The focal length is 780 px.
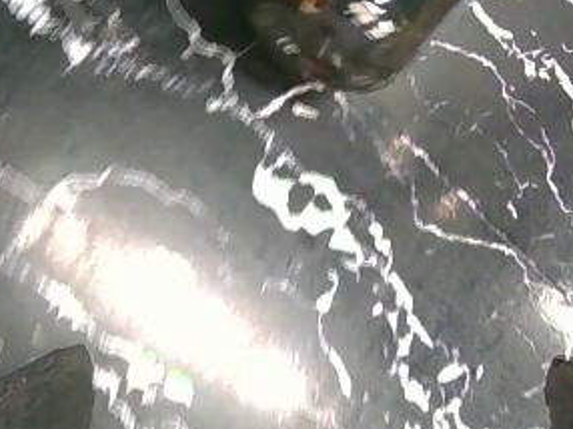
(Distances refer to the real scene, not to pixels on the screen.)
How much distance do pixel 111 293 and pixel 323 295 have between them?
86mm

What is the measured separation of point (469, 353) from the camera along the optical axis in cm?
34.7

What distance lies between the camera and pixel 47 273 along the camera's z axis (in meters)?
0.273

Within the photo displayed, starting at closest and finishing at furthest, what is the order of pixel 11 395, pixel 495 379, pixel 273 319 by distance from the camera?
1. pixel 11 395
2. pixel 273 319
3. pixel 495 379

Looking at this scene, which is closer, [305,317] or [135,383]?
[135,383]

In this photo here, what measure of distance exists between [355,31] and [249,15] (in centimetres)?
6.1

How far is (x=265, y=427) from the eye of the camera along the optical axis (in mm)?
302

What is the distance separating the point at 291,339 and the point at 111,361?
2.81 inches

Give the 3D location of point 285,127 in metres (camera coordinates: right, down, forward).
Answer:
(0.000, -0.034, 0.317)

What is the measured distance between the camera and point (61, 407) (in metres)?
0.131

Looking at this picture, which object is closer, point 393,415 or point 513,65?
point 393,415

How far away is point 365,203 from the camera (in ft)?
1.082

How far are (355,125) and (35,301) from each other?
14.6 centimetres

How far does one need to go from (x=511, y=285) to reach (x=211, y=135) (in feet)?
0.522

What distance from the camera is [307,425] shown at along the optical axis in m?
0.309

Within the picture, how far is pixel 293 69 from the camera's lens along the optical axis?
1.048 feet

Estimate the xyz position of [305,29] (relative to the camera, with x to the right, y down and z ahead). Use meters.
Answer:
(0.007, -0.063, 0.273)

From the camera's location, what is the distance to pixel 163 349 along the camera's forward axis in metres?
0.287

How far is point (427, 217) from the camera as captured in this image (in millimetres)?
343

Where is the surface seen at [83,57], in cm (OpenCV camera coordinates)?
(-7.2, -5.5, 28.6)

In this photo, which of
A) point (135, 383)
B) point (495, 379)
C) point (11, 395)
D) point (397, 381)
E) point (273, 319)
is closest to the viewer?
point (11, 395)

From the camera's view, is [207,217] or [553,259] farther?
[553,259]
